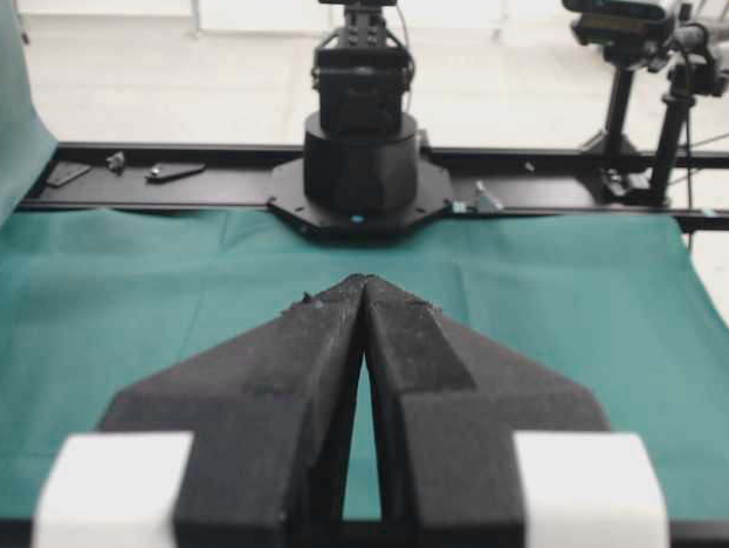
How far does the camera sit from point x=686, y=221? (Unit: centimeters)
about 76.7 cm
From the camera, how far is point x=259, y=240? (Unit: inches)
about 26.9 in
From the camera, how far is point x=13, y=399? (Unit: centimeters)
about 49.4 cm
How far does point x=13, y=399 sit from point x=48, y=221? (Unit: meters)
about 0.244 m
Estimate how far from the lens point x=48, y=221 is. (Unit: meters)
about 0.689 m
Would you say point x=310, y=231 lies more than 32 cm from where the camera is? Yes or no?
yes
